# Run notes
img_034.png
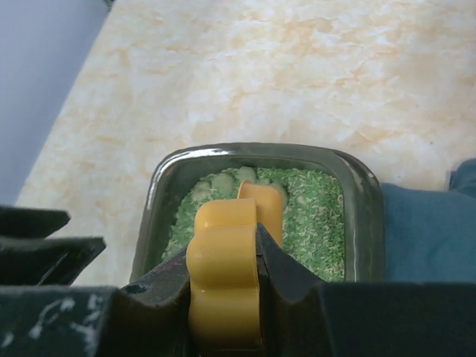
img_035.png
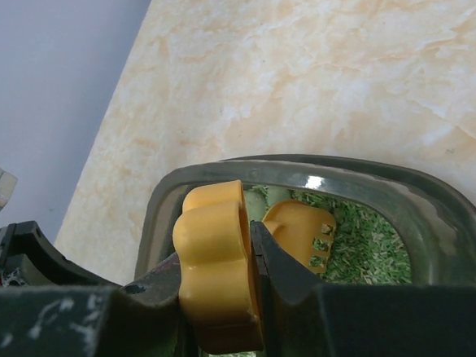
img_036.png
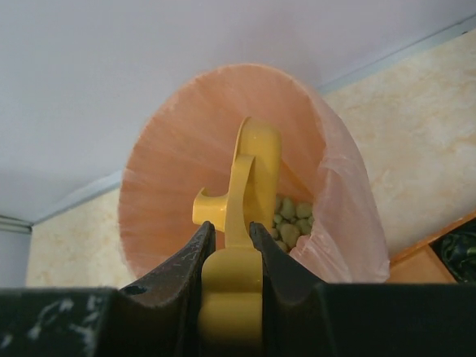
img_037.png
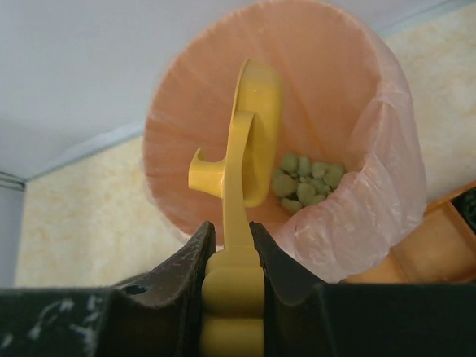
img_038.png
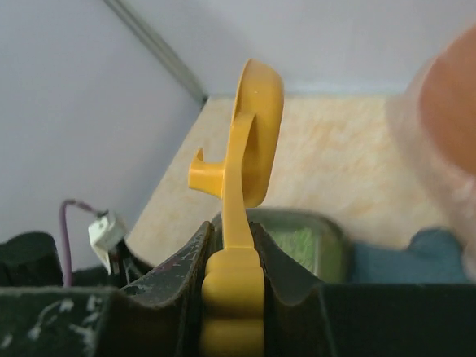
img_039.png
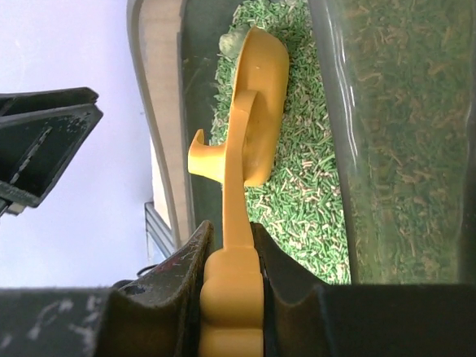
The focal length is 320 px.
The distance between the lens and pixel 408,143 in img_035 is 26.4 cm.
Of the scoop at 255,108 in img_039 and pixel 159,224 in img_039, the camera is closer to the scoop at 255,108 in img_039.
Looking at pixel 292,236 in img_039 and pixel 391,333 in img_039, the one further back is pixel 292,236 in img_039.
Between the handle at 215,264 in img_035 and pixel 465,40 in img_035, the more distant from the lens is pixel 465,40 in img_035.
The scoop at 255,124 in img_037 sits 18.4 cm from the camera.
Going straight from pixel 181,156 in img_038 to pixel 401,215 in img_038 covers 59.9 cm.
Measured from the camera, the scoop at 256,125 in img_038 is 18.4 cm away.
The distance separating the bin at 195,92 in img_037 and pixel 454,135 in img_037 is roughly 34.0 cm.
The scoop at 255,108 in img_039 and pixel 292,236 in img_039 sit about 9.3 cm from each other.
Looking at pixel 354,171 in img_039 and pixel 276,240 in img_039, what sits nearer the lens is pixel 354,171 in img_039.
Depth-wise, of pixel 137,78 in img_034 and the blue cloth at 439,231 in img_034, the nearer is the blue cloth at 439,231 in img_034.
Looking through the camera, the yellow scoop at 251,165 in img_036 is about 19.9 cm away.
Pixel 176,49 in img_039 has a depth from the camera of 28.1 cm.
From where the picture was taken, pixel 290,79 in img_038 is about 79.1 cm away.
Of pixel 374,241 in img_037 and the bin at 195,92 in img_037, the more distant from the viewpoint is the bin at 195,92 in img_037.
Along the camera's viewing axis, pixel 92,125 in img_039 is 24.5 cm out.
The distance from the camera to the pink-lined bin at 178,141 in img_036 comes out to 37.0 cm.
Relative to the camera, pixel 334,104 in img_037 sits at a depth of 35.2 cm.
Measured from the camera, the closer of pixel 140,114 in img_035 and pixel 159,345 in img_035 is pixel 159,345 in img_035.
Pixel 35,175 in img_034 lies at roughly 58.9 cm from the camera.
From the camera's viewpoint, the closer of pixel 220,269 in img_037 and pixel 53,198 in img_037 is pixel 220,269 in img_037.
